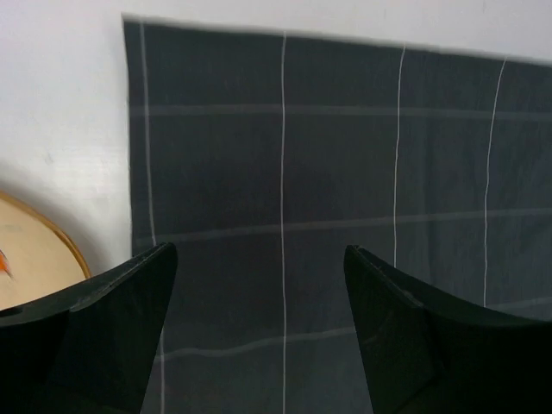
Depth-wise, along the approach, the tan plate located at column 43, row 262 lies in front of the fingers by 0.028 meters.
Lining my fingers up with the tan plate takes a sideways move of 0.141 meters left.
